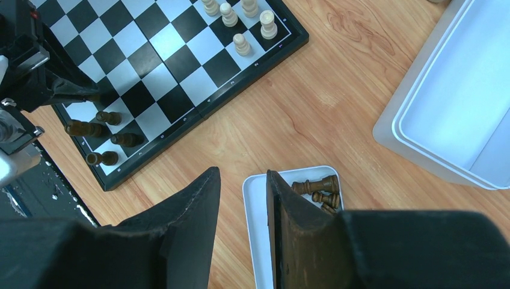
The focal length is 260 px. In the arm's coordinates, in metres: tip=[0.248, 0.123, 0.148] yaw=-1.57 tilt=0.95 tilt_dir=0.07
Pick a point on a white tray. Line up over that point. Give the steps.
White tray: at (254, 185)
Where the gripper would land: (260, 168)
Gap right in the image ≈ -0.008 m
Gap up in the image ≈ -0.019 m
Image right, in the arm's axes = (cos(yaw), sin(yaw)) = (cos(-1.57), sin(-1.57)) = (0.001, -1.000)
Image up, in the arm's axes = (-sin(yaw), cos(yaw)) = (1.000, 0.001)
Move = gap right · image right + gap up · image up = -0.008 · (0.001, -1.000) + (-0.019) · (1.000, 0.001) = (-0.019, 0.008) m
Goal = tip + move = (0.248, 0.123) + (-0.019, 0.008) = (0.229, 0.131) m
Distance to move = √((-0.019)² + 0.008²) = 0.021 m
Lined up already (within 0.02 m)? 0.021 ≥ 0.02, so no
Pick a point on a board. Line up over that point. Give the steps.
Board: at (149, 46)
Where the gripper would land: (260, 168)
Gap right in the image ≈ -0.124 m
Gap up in the image ≈ 0.137 m
Image right, in the arm's axes = (cos(yaw), sin(yaw)) = (cos(-1.57), sin(-1.57)) = (0.001, -1.000)
Image up, in the arm's axes = (-sin(yaw), cos(yaw)) = (1.000, 0.001)
Move = gap right · image right + gap up · image up = -0.124 · (0.001, -1.000) + 0.137 · (1.000, 0.001) = (0.137, 0.124) m
Goal = tip + move = (0.248, 0.123) + (0.137, 0.124) = (0.385, 0.247) m
Distance to move = √(0.137² + 0.124²) = 0.185 m
Lined up already (within 0.02 m)? 0.185 ≥ 0.02, so no
